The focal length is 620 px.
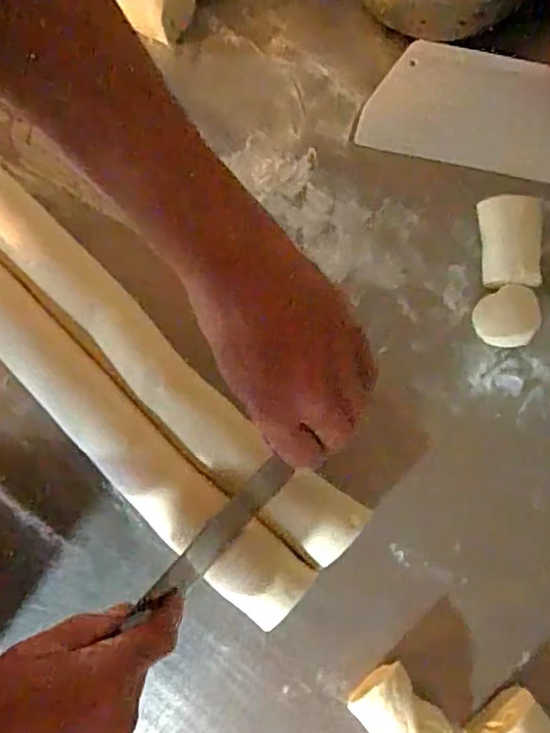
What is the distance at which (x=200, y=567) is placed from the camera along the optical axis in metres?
0.426

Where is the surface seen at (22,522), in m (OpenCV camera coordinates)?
(-0.183, 0.115, 0.484)

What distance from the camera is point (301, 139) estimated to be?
55.6 cm

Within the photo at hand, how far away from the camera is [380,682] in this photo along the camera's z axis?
0.405m

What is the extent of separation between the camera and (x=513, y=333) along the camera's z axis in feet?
1.551

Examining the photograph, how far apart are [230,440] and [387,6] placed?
16.00 inches

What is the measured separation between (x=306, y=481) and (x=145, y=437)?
0.392 ft

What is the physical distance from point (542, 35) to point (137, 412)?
471 mm

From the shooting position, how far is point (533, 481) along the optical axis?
45.3 centimetres

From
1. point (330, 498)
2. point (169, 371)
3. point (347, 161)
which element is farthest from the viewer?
point (347, 161)

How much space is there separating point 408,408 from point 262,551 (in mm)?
152

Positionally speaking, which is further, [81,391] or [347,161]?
[347,161]

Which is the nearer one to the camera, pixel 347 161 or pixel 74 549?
pixel 74 549

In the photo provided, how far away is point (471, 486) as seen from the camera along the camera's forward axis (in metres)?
0.458

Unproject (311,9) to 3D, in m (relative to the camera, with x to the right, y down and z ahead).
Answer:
(0.036, -0.328, 0.576)

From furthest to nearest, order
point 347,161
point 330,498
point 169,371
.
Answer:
point 347,161
point 169,371
point 330,498

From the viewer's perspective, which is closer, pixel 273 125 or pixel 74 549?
pixel 74 549

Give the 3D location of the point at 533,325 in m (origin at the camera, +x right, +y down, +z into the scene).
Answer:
(0.202, -0.032, 0.467)

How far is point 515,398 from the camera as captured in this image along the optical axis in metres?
0.473

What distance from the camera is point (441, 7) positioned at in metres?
0.538

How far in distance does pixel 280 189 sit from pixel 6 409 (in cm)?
28.3

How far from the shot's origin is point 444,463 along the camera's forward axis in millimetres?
463

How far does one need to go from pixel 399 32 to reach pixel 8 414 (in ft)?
1.534
